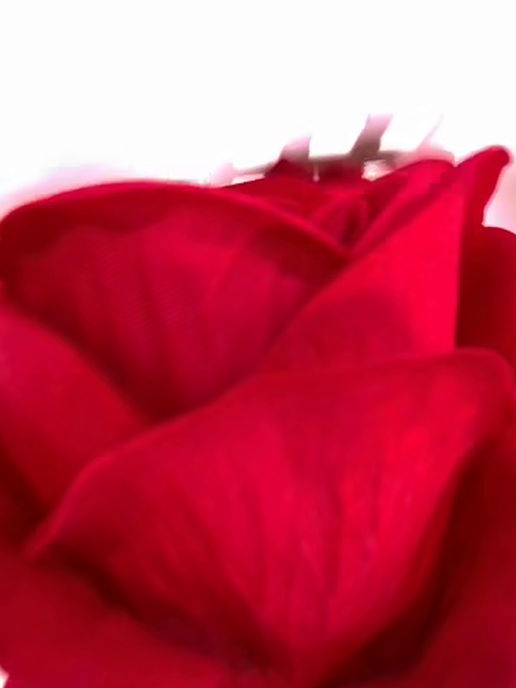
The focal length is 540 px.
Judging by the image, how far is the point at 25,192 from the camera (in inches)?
7.09

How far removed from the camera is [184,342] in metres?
0.080

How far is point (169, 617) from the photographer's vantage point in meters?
0.059

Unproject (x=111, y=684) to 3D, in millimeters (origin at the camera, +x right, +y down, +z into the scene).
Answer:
(-15, 35, 53)

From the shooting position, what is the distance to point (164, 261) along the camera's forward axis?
8.1cm

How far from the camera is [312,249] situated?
0.282 feet

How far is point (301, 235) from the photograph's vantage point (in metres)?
0.086

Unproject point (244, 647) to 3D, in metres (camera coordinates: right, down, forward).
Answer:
(-0.002, 0.034, 0.058)

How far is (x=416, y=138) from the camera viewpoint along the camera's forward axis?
185 millimetres

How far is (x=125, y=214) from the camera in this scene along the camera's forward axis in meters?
0.086

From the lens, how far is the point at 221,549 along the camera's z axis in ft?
0.186

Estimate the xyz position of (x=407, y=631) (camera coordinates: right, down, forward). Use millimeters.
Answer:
(18, 34, 62)
